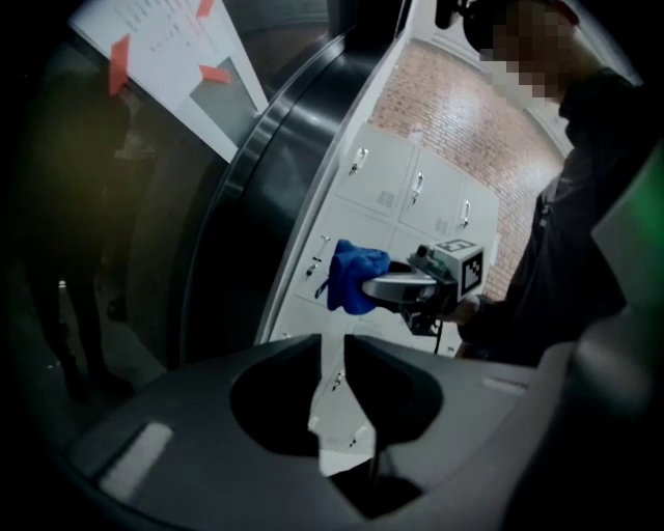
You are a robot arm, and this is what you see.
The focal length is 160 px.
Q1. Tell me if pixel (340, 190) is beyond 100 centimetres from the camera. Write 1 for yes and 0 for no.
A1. 0

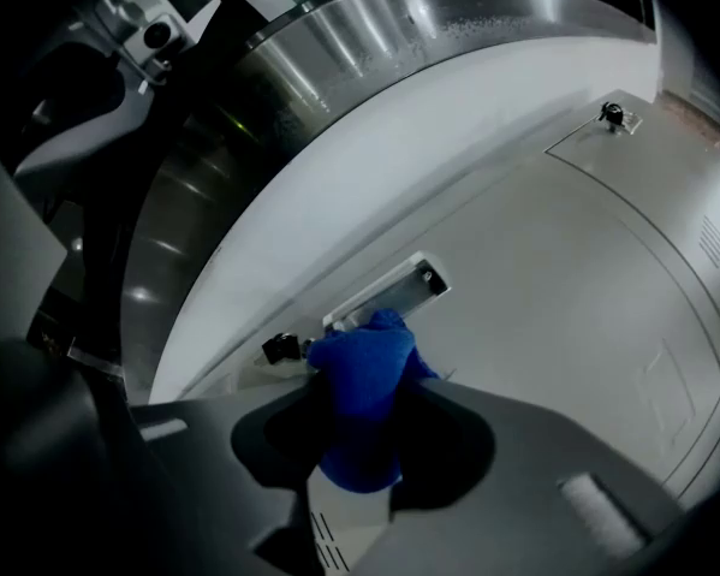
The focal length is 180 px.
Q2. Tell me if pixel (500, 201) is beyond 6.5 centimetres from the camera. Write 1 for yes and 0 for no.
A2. 1

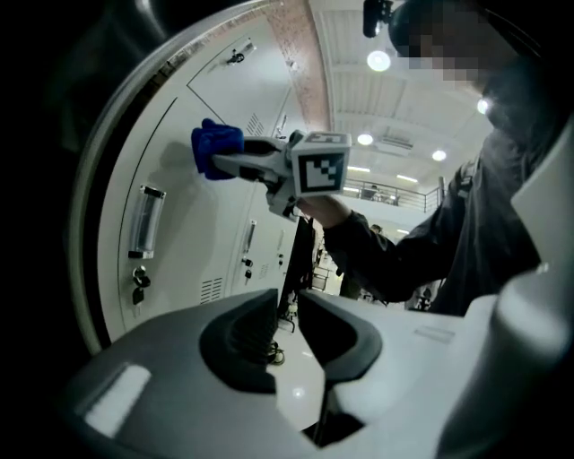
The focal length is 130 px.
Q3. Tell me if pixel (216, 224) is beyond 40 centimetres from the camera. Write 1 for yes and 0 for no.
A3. 0

